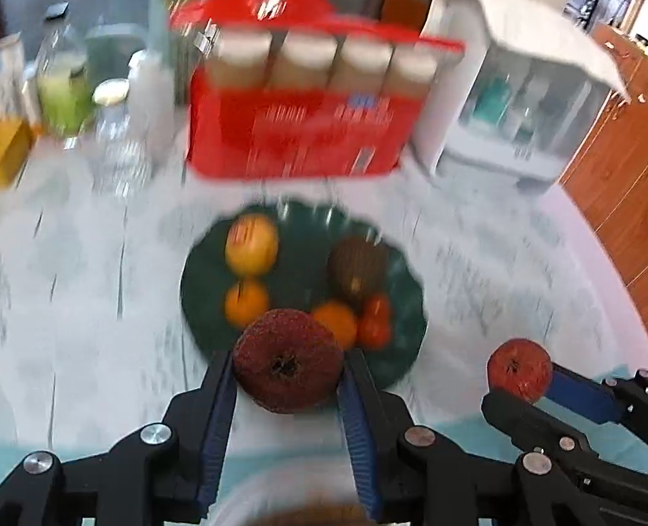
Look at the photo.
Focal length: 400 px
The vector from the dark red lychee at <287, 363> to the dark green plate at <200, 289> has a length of 27 cm.
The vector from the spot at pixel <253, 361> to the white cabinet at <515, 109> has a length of 53 cm.
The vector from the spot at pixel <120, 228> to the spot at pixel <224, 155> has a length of 15 cm.
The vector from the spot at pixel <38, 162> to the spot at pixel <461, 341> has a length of 58 cm.
